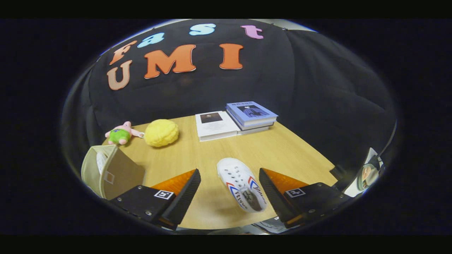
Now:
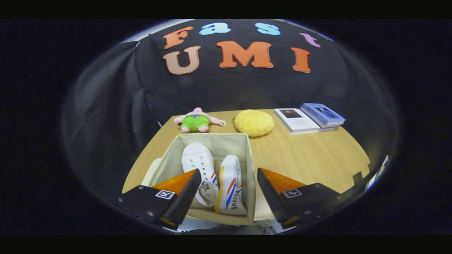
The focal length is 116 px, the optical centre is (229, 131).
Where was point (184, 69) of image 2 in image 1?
[119, 84]
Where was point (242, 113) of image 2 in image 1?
[151, 123]
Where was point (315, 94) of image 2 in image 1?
[251, 92]
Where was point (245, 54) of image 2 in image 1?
[168, 61]
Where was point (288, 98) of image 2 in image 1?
[219, 100]
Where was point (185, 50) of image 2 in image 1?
[121, 65]
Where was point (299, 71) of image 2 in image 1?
[227, 69]
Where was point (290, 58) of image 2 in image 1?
[217, 57]
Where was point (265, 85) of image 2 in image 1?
[190, 90]
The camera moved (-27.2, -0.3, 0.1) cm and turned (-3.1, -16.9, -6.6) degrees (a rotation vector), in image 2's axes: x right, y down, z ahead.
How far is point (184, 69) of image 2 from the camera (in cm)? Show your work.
Match in image 1: (119, 84)
Lens distortion: too large to triangulate
Estimated depth ~ 67.9 cm
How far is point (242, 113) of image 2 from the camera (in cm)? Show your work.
Match in image 1: (151, 123)
Lens distortion: too large to triangulate
Estimated depth ~ 51.3 cm
